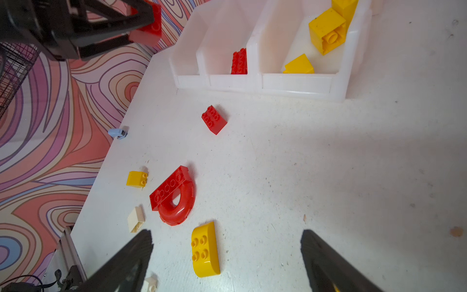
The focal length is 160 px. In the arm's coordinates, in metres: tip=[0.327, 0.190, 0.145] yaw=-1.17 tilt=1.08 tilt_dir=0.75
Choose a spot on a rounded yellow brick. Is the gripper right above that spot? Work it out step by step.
Rounded yellow brick: pixel (204, 248)
Going straight down, the gripper lands at: (286, 242)
Error right in the picture ~ -0.111 m
Error up in the picture ~ -0.008 m
Picture right, in the arm's axes = (cos(yaw), sin(yaw)) = (cos(-1.17), sin(-1.17)) = (0.390, -0.921)
Picture up, in the arm's axes = (-sin(yaw), cos(yaw)) = (0.921, 0.390)
Move = error right * picture right + error up * picture up = -0.111 * (0.390, -0.921) + (-0.008) * (0.921, 0.390) = (-0.051, 0.099) m
Goal = tip + move = (0.327, 0.190) + (-0.051, 0.099) = (0.276, 0.289) m
Distance to move = sqrt((-0.051)**2 + 0.099**2) = 0.111 m
Lined up (within 0.02 m)? 0.111 >= 0.02, so no
